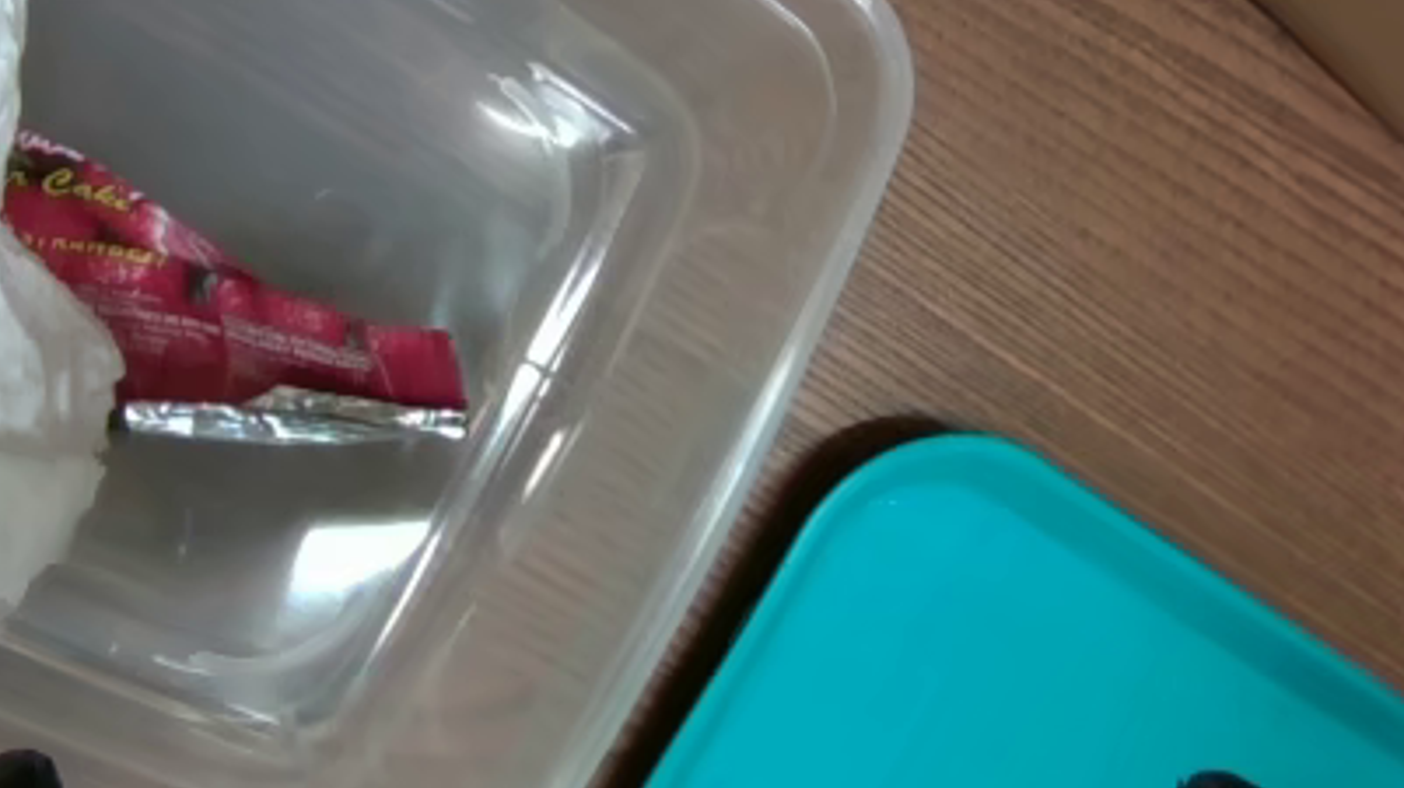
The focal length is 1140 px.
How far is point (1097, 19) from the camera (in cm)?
30.0
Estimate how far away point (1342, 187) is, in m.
0.328
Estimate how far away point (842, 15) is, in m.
0.169
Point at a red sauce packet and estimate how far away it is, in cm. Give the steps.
Pixel: (253, 369)
Endpoints: (168, 431), (247, 271)
Apparent size = sqrt((247 - 168)**2 + (431 - 271)**2) = 178 px
Actual size ~ 3.4 cm
Distance = focal length * actual size / apparent size = 1140 * 3.4 / 178 = 21.8 cm
